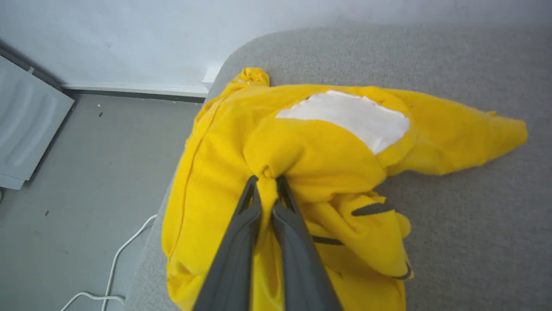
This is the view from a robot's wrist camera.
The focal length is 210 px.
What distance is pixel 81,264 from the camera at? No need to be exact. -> 73 cm
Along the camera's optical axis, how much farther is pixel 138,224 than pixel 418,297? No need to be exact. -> 59 cm
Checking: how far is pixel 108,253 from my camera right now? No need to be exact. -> 71 cm
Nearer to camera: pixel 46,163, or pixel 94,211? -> pixel 94,211
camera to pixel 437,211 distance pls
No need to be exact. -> 16 cm
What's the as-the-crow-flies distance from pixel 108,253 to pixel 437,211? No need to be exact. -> 93 cm
